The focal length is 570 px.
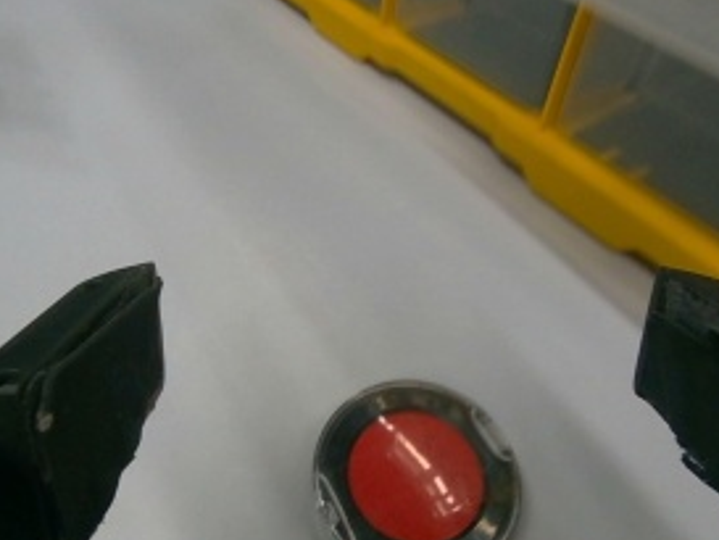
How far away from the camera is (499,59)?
0.274 m

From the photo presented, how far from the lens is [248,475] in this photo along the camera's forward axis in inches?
6.84

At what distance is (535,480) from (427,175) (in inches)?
5.91

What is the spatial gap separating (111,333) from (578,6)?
22.6 cm

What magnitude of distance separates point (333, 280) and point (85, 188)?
0.125 m

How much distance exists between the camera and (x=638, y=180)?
0.238m

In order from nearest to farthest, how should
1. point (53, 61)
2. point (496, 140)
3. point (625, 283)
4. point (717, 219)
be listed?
point (717, 219), point (625, 283), point (496, 140), point (53, 61)

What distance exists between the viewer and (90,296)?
0.071 m

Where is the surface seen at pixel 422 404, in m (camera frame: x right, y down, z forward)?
(0.020, 0.043, 0.185)

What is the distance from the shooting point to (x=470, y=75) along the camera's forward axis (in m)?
0.294

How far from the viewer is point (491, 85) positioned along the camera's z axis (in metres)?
0.285

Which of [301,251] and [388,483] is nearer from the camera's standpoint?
[388,483]

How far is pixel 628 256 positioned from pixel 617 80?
0.073m

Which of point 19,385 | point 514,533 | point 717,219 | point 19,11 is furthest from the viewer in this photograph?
point 19,11

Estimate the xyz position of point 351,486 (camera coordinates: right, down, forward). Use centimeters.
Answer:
(-0.2, 6.2, 16.6)

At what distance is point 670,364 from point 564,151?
0.190 metres

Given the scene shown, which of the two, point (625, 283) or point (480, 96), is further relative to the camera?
point (480, 96)

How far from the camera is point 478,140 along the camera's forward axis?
0.299 metres

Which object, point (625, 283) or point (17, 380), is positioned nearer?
point (17, 380)

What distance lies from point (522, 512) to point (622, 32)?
0.174m

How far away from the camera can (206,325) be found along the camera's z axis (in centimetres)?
21.0

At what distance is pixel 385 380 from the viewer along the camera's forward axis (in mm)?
200

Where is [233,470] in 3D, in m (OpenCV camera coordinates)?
(-0.039, 0.061, 0.175)
